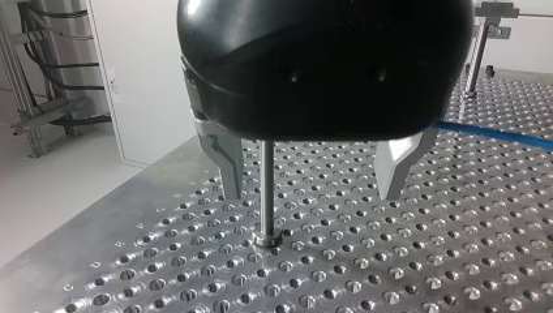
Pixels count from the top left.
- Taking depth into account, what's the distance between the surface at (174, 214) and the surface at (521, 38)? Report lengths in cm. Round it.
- It comes to 99 cm.
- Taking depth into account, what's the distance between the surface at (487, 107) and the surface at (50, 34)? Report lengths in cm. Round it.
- It comes to 187 cm.
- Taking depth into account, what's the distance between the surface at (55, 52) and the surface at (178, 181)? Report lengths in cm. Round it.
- It comes to 184 cm.
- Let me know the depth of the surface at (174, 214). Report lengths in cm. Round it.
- The depth is 28 cm.
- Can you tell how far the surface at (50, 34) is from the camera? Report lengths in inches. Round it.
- The depth is 69 in.
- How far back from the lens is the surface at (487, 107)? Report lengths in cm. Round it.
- Close to 47 cm.
